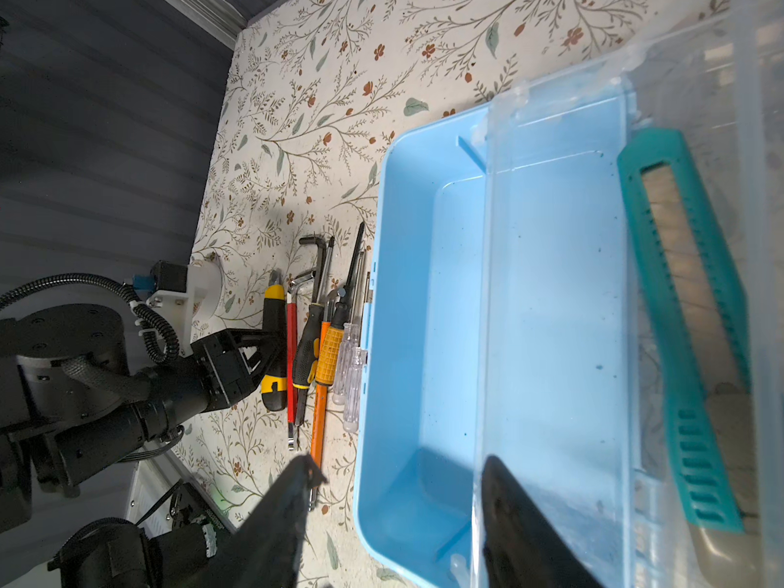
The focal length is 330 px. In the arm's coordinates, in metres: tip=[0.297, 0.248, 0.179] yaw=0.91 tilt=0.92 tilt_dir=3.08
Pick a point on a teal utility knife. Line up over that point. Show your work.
Teal utility knife: pixel (680, 331)
Going straight down, the gripper lands at: (538, 416)
Error right in the image ~ 0.076 m
Error up in the image ~ 0.040 m
Image right, in the arm's axes = (cos(yaw), sin(yaw)) = (cos(0.91), sin(0.91)) = (0.614, 0.790)
Image up, in the arm's axes = (-sin(yaw), cos(yaw)) = (-0.790, 0.614)
Move = error right * image right + error up * image up = 0.076 * (0.614, 0.790) + 0.040 * (-0.790, 0.614) = (0.015, 0.085) m
New position = tip + move = (0.297, 0.248) + (0.015, 0.085) = (0.312, 0.333) m
Distance to move = sqrt(0.015**2 + 0.085**2) = 0.086 m
Already lined up (within 0.02 m)? 0.086 >= 0.02, so no
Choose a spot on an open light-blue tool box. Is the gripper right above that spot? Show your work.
Open light-blue tool box: pixel (380, 255)
Going straight down, the gripper lands at: (538, 416)
Error right in the image ~ -0.080 m
Error up in the image ~ 0.104 m
Image right, in the arm's axes = (cos(yaw), sin(yaw)) = (cos(0.91), sin(0.91)) = (0.614, 0.790)
Image up, in the arm's axes = (-sin(yaw), cos(yaw)) = (-0.790, 0.614)
Move = error right * image right + error up * image up = -0.080 * (0.614, 0.790) + 0.104 * (-0.790, 0.614) = (-0.131, 0.001) m
New position = tip + move = (0.297, 0.248) + (-0.131, 0.001) = (0.166, 0.249) m
Distance to move = sqrt((-0.131)**2 + 0.001**2) = 0.131 m
Lined up (within 0.02 m)? 0.131 >= 0.02, so no
